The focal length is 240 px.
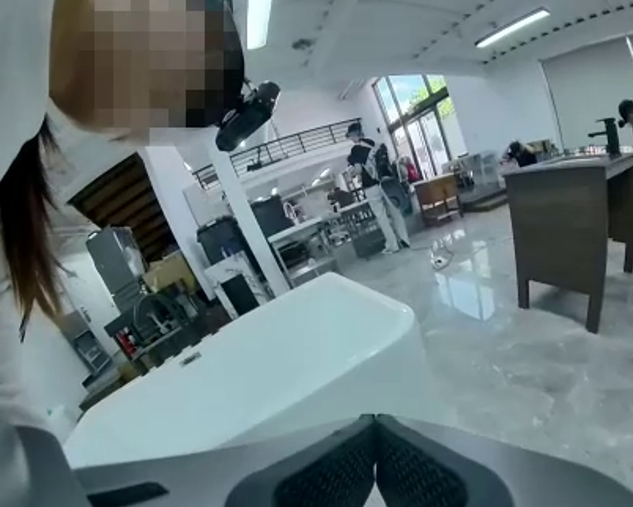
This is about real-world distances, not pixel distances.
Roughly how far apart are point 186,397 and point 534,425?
1.345 m

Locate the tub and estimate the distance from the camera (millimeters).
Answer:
(260, 361), 955 millimeters

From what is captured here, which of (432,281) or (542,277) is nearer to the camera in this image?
(542,277)

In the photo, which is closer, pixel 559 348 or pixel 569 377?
pixel 569 377

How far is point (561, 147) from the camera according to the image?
2719 mm

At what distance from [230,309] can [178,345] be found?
3.683 feet

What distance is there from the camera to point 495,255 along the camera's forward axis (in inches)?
68.13

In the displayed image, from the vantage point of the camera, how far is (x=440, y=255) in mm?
2280

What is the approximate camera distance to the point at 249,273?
269.7 centimetres

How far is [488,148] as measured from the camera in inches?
165.53

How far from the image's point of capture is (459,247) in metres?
2.280

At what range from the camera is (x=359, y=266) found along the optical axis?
3121 millimetres

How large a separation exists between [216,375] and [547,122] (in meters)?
5.608

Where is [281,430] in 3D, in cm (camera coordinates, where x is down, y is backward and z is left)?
(30.7, -35.7, 7.9)

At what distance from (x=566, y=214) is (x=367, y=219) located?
9.283ft

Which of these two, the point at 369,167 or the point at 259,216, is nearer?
the point at 369,167

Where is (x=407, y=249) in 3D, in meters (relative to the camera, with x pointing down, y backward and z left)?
(-0.077, -2.989, -1.182)

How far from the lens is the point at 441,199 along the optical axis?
3.394m
